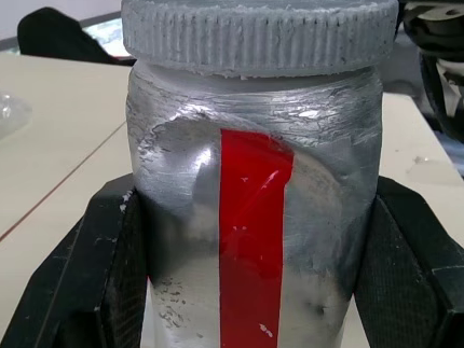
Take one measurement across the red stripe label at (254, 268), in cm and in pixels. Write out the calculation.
True size ≈ 1.1 cm
Endpoints: (219, 268), (282, 269)
Size in pixels = √((282 - 219)² + (269 - 268)²) = 63 px
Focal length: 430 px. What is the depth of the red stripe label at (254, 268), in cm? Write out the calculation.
Depth = focal length · true size / size in pixels = 430 · 1.1 / 63 = 7.5 cm
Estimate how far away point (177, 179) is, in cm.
7.3
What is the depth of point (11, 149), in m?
0.439
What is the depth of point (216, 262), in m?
0.075
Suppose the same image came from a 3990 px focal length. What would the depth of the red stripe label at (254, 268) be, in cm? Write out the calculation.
Depth = focal length · true size / size in pixels = 3990 · 1.1 / 63 = 69.7 cm
